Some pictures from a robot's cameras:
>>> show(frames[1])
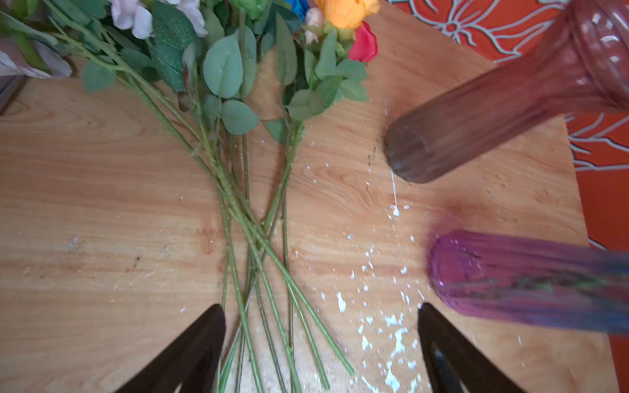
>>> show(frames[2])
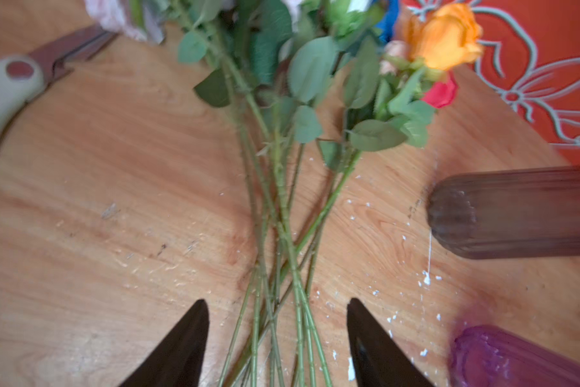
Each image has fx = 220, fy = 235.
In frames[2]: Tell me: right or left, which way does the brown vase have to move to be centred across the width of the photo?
left
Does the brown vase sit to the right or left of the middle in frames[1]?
right
